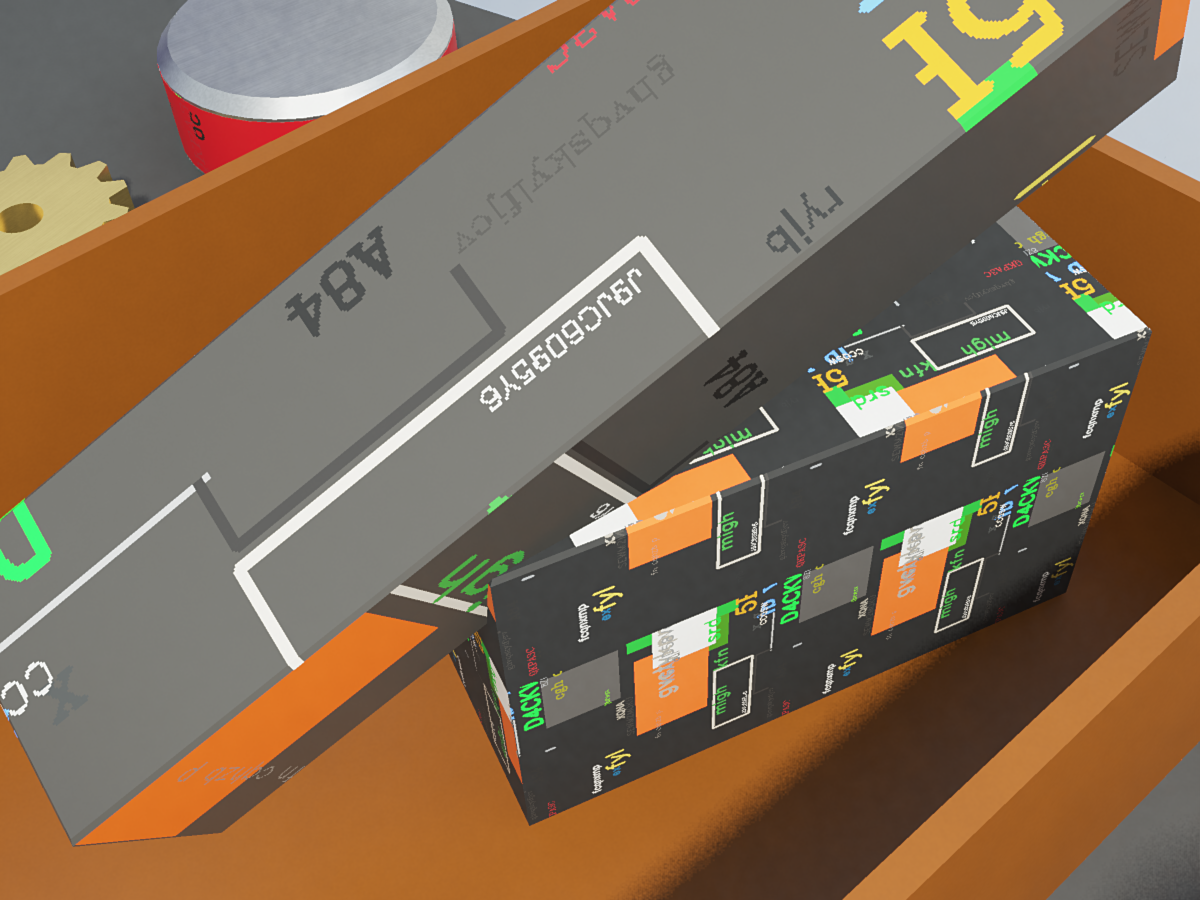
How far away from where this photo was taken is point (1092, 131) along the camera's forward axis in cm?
21.4

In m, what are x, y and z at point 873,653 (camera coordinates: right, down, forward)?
(0.054, 0.040, 0.285)

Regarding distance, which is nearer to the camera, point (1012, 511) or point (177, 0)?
point (1012, 511)

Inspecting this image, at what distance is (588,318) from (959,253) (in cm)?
9.7

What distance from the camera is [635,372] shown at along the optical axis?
0.191 meters

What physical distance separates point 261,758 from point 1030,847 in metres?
0.120

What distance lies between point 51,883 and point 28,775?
0.083 ft

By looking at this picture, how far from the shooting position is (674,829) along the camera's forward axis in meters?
0.271

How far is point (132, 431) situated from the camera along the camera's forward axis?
21.3 cm

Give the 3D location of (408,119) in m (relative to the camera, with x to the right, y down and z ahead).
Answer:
(-0.042, -0.073, 0.318)

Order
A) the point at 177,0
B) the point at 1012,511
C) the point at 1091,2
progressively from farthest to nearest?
the point at 177,0, the point at 1012,511, the point at 1091,2

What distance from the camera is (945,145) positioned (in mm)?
185

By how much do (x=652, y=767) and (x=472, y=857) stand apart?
3.8 cm

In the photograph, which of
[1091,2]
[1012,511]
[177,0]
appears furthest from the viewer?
[177,0]

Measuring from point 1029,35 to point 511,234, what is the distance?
73mm

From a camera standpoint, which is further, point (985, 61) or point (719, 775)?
point (719, 775)

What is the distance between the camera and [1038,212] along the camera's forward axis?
310 millimetres

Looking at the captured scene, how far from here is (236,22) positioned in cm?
41.1

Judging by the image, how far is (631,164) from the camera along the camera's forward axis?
19.8 centimetres

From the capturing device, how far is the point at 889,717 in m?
0.286

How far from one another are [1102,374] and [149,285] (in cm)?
18.7

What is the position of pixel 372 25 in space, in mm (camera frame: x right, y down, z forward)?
(-64, -120, 407)
